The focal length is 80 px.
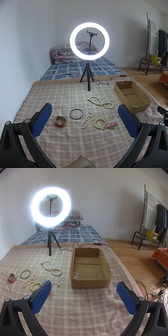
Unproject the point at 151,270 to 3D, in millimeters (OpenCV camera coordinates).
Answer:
(1106, 269, 924)

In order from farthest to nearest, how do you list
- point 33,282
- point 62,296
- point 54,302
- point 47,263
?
1. point 47,263
2. point 33,282
3. point 62,296
4. point 54,302

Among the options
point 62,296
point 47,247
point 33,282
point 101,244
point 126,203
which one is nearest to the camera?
point 62,296

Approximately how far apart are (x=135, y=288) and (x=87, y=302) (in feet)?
0.82

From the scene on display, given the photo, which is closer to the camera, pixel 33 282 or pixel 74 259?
pixel 33 282

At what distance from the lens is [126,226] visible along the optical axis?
5.855 feet

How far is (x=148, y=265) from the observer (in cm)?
102.5

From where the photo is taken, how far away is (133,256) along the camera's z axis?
1259 millimetres

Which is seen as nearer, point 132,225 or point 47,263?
point 47,263

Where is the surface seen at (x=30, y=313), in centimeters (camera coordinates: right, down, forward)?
(-4.3, 4.8, 3.8)

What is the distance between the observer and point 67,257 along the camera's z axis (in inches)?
20.48

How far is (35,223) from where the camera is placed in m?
1.09

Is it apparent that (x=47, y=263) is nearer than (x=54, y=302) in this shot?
No

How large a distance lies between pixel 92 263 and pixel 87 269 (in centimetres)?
6.1

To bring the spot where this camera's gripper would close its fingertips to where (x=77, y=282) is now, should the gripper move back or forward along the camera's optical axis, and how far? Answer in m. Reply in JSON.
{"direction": "forward", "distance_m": 0.158}

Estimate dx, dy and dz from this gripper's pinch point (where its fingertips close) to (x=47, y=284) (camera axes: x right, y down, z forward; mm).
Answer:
(-47, -5, -39)

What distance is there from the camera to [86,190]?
133.8 centimetres

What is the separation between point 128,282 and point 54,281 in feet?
1.19

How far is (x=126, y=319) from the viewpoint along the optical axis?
6.99 inches

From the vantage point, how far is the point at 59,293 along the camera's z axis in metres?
0.28

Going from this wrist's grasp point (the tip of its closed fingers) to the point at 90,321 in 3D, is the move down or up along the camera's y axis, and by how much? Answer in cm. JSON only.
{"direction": "down", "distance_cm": 18.0}

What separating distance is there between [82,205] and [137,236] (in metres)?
1.49

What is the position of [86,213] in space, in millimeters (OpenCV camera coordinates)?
(44, -852, 1596)

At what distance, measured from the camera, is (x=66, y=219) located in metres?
1.17

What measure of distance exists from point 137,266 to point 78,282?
111.5 centimetres

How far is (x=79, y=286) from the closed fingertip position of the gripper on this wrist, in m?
0.20

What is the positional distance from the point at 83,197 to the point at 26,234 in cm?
132.9
